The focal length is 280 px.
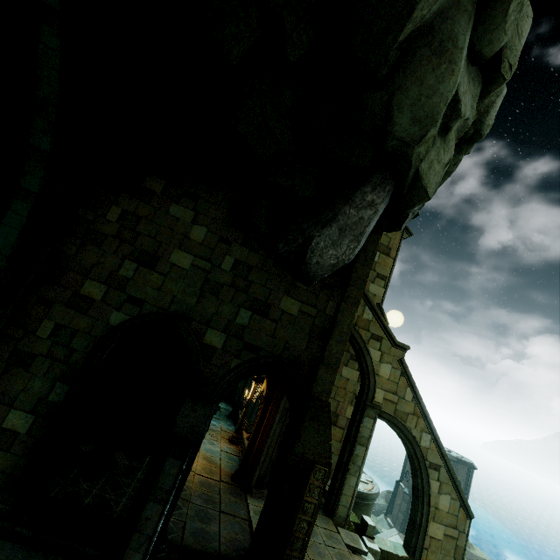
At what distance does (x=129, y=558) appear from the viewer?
5930 mm

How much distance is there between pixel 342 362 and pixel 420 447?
5.47 m

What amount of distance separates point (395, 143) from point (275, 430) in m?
10.7

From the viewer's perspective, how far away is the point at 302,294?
26.5 ft

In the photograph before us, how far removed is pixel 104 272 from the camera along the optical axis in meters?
7.13

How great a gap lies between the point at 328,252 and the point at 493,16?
7.99 m

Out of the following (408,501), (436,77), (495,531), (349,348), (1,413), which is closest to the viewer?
(1,413)

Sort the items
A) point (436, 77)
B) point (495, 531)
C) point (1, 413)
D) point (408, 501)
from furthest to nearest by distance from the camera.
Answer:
point (495, 531) > point (408, 501) > point (436, 77) > point (1, 413)

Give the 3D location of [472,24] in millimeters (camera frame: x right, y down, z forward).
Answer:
(5228, -6966, 7621)

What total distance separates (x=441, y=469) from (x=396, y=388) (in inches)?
153

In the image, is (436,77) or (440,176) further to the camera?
(440,176)

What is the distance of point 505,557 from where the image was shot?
63000 millimetres

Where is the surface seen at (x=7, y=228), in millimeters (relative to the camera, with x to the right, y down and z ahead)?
(-5997, -1126, 6160)

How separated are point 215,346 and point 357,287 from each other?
439 cm

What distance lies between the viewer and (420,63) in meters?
6.98

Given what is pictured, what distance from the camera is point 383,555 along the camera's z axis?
1101cm

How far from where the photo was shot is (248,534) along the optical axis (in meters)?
8.29

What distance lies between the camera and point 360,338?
40.5 ft

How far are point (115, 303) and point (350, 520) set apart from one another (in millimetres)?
12826

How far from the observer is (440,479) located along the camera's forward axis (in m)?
12.0

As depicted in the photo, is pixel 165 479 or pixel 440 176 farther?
pixel 440 176

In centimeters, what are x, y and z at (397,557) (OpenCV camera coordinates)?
(466, 1101, 1109)
